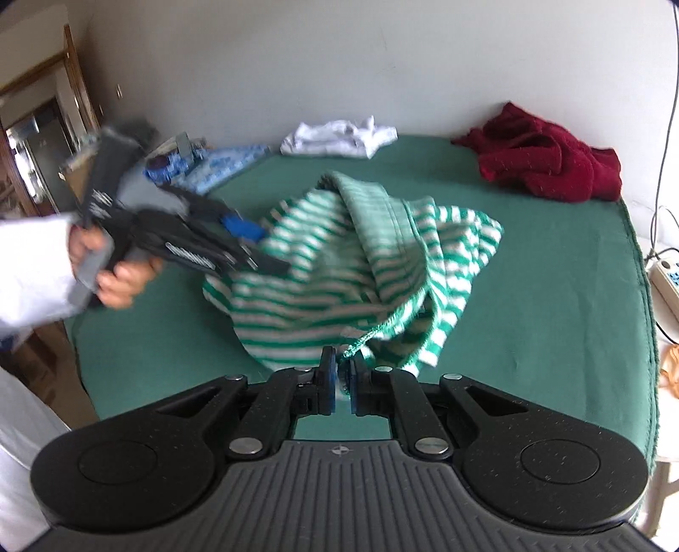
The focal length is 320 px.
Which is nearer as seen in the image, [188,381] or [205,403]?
[205,403]

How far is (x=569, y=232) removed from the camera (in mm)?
322

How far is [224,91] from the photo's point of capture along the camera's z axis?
831mm

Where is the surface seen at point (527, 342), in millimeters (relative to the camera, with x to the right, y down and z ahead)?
(152, 51, 226)

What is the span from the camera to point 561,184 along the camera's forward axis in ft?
1.117

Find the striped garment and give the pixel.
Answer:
(340,263)

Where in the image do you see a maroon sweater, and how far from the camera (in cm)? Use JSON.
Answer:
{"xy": [548, 157], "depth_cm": 34.1}

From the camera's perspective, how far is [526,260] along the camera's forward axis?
30.3 cm

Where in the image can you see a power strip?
[666, 280]

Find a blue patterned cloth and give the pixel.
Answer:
(225, 164)

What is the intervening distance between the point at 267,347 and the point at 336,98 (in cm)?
66.2

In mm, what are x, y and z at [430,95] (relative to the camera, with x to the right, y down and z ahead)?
(183, -389, 567)

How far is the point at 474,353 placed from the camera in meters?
0.233

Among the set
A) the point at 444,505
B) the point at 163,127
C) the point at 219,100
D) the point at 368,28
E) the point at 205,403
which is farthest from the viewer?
the point at 163,127

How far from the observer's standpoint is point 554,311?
9.50 inches

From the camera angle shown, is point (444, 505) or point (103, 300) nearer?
point (444, 505)

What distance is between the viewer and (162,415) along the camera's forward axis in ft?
0.198

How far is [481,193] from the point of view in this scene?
0.428m

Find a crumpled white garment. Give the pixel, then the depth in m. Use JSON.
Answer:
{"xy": [340, 136], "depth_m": 0.670}

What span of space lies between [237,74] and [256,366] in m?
0.892

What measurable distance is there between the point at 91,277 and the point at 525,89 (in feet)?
2.334

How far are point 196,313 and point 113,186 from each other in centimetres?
18.6
